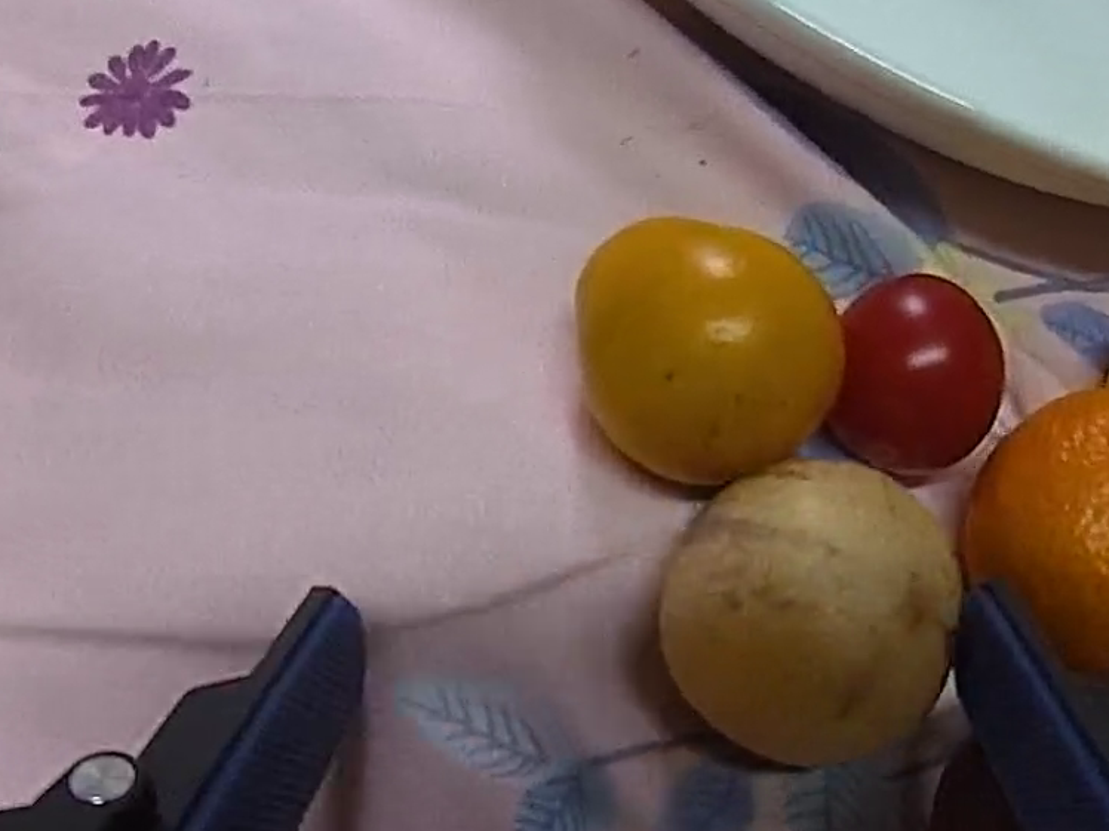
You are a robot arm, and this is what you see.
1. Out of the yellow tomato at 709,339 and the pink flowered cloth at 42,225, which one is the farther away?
pink flowered cloth
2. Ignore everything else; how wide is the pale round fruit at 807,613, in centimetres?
3.8
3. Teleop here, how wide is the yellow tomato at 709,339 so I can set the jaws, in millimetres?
37
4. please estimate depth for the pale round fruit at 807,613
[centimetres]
10.6
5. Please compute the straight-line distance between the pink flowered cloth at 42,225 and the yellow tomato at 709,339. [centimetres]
12.5
